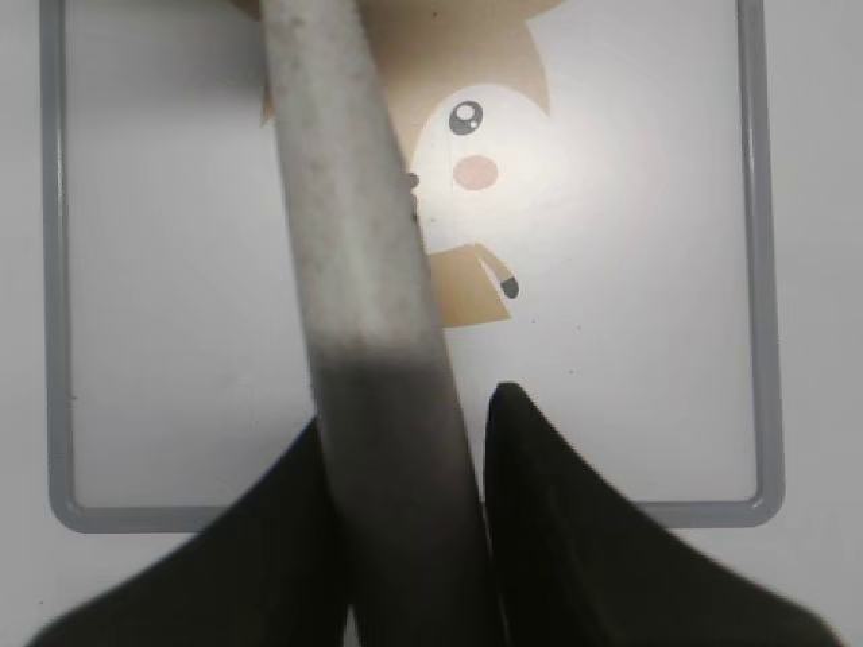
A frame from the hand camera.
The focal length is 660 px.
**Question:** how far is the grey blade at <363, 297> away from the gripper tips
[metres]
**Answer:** 0.045 m

